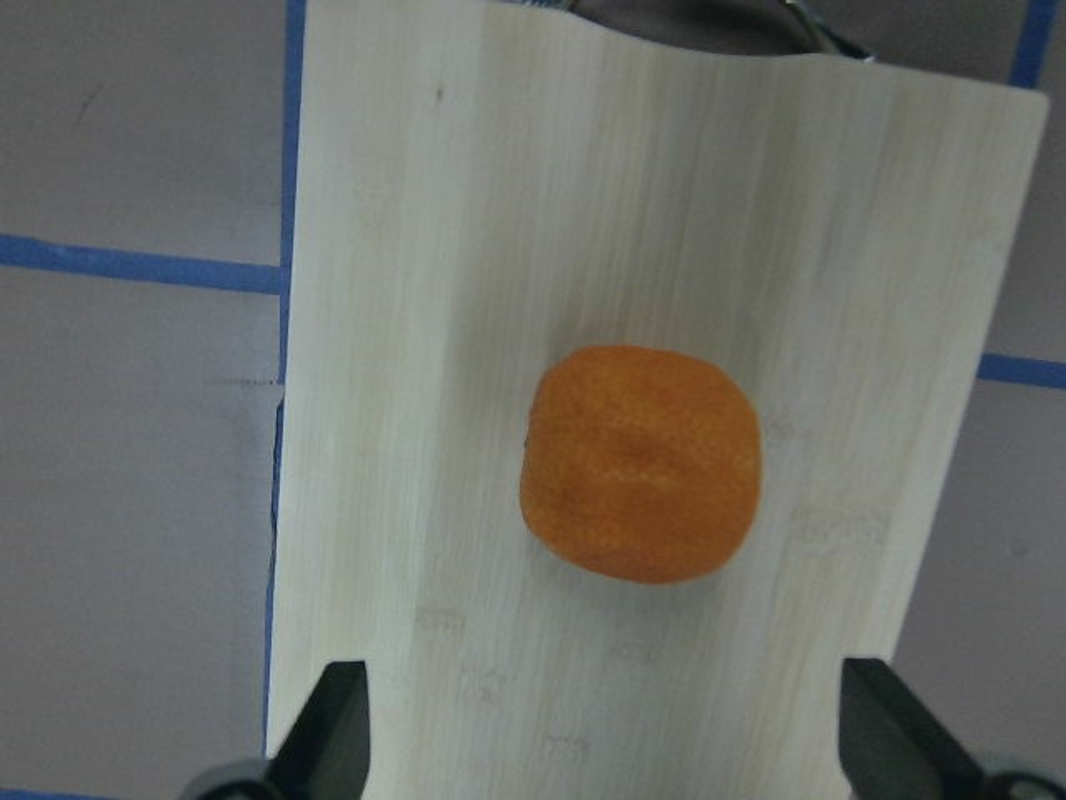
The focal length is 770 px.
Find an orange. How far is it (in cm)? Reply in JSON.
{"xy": [642, 467], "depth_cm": 18.0}
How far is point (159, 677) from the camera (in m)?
0.275
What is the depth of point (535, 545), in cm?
24.2
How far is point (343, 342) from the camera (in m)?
0.224
